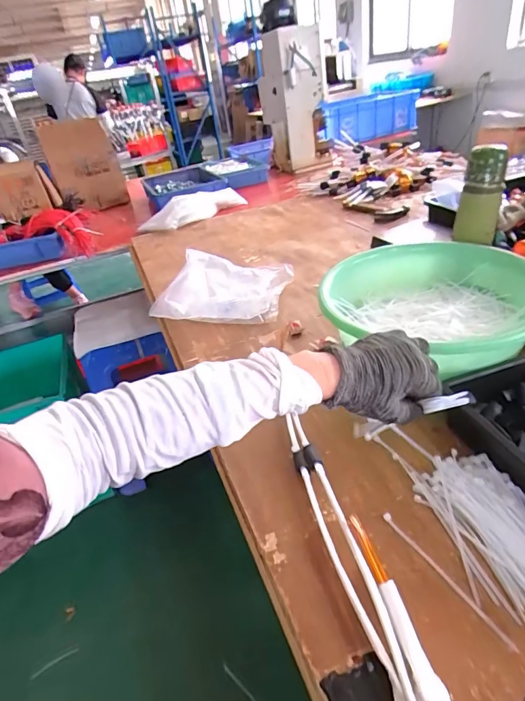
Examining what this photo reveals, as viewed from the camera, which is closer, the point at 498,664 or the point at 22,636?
the point at 498,664

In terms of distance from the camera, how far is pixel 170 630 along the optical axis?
3.533 feet

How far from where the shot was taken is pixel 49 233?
124.1 cm

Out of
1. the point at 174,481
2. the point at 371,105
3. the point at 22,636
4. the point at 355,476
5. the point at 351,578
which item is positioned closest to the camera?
the point at 351,578

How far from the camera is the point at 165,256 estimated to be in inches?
46.32

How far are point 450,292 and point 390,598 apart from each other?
19.82 inches

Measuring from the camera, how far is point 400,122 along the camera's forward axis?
2.249 m

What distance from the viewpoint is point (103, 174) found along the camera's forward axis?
164.1cm

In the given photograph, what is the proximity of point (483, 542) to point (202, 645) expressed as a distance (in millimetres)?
949

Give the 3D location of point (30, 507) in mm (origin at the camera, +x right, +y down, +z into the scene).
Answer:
(-142, 96, 251)

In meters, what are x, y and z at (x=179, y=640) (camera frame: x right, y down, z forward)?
(-0.213, 0.747, 1.061)

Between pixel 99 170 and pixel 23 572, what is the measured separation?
1423mm

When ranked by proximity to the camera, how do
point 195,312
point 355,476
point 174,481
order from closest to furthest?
1. point 355,476
2. point 195,312
3. point 174,481

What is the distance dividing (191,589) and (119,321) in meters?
0.803

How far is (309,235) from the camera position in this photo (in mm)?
1112

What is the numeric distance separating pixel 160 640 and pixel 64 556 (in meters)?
0.375

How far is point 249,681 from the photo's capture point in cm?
97.6

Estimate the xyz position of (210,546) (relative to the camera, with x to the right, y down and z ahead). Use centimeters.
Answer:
(-15.8, 59.3, 124.6)

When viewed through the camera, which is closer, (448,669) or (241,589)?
(448,669)

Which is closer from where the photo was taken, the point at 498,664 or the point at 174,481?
the point at 498,664

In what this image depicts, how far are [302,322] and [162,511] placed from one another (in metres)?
0.879

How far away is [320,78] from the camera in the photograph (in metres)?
1.708

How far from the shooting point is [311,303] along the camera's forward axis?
84.0 cm
